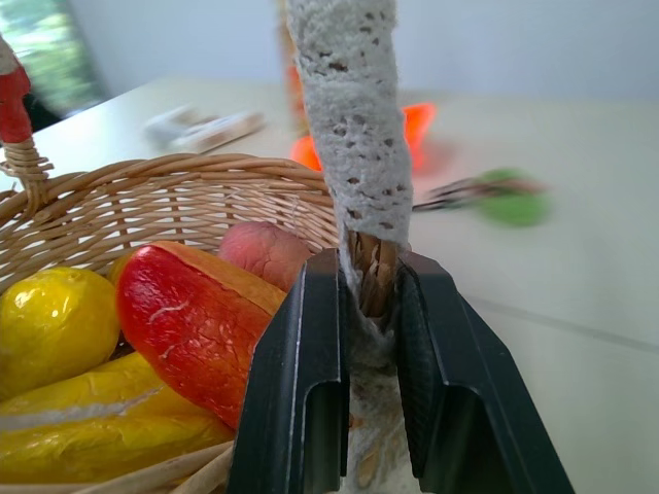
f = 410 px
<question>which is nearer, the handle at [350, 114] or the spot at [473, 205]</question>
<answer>the handle at [350, 114]</answer>
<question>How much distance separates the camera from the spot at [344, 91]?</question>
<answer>approximately 6.8cm</answer>
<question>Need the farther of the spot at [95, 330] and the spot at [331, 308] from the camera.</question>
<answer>the spot at [95, 330]</answer>
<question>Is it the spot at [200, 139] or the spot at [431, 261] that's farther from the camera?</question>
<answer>the spot at [200, 139]</answer>
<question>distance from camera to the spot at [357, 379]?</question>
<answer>approximately 8.1cm</answer>
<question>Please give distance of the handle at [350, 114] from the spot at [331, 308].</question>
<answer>approximately 3.3cm</answer>
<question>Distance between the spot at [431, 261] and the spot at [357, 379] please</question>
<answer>approximately 2.8cm</answer>
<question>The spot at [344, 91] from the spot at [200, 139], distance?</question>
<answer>approximately 46.9cm</answer>
